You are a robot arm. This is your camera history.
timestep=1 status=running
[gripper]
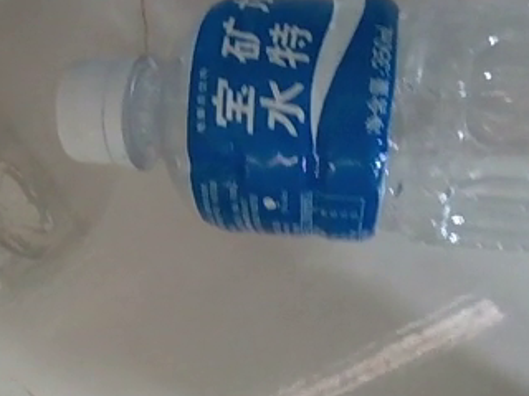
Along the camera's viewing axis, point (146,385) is 9 inches out.
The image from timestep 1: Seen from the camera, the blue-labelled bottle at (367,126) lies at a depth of 6 inches.
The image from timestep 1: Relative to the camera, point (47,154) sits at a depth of 9 inches.
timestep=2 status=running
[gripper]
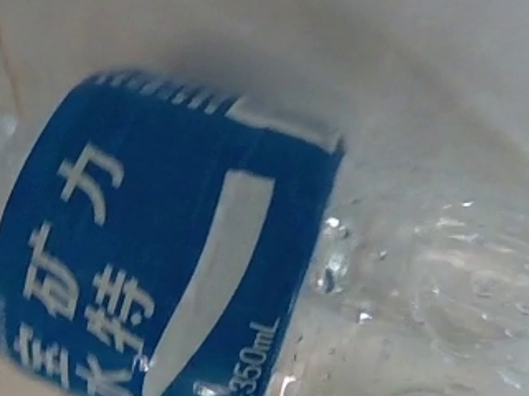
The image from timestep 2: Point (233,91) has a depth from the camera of 6 inches.
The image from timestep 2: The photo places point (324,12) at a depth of 5 inches.
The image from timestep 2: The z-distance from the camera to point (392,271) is 6 inches.
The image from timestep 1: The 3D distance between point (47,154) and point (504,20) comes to 6 inches.
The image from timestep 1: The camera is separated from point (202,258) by 9 inches.
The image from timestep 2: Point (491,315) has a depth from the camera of 6 inches.
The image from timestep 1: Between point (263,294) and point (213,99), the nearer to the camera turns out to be point (213,99).
